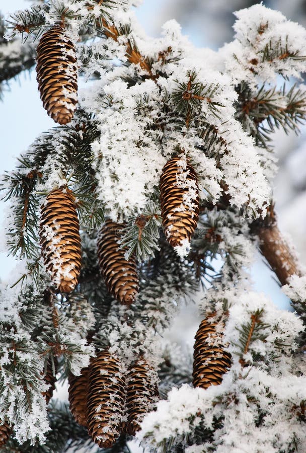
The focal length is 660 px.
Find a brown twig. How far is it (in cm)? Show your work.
Position in the image: (129, 49)
Endpoints: (101, 19), (156, 78)
Size in pixels = sqrt((156 - 101)^2 + (78 - 19)^2) = 81 px
True size ≈ 8.9 cm
Depth = focal length * true size / size in pixels = 660 * 8.9 / 81 = 72.5 cm
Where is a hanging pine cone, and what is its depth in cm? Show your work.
Position in the image: (60, 239)
Endpoints: (56, 189), (65, 291)
Size in pixels = sqrt((65 - 56)^2 + (291 - 189)^2) = 102 px
True size ≈ 10.3 cm
Depth = focal length * true size / size in pixels = 660 * 10.3 / 102 = 66.6 cm
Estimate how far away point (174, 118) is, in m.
0.69
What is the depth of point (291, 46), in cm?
74.5
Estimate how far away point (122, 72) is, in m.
0.73
